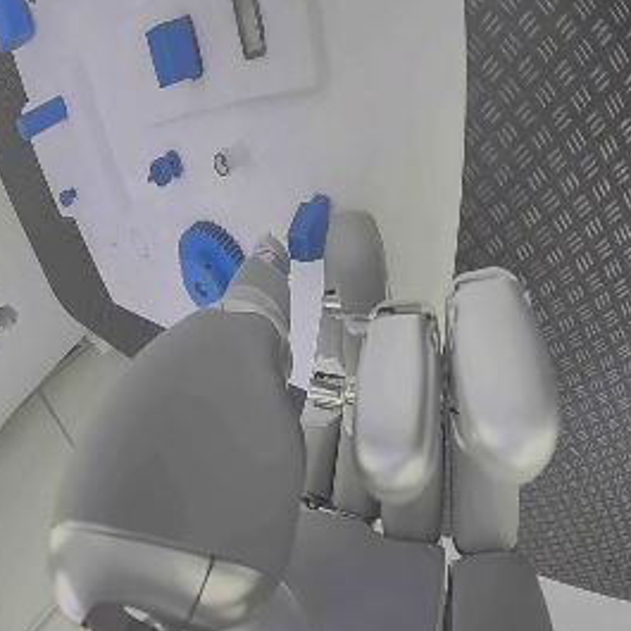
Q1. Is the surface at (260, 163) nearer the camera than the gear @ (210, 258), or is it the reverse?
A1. the surface at (260, 163)

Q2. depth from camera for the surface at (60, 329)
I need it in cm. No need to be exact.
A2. about 128 cm

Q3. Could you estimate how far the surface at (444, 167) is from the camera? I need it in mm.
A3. about 110 mm

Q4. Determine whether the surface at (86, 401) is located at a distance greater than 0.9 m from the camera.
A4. yes

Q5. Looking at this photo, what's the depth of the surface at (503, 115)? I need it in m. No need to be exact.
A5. about 0.09 m

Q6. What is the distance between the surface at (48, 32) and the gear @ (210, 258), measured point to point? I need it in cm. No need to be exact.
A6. about 21 cm

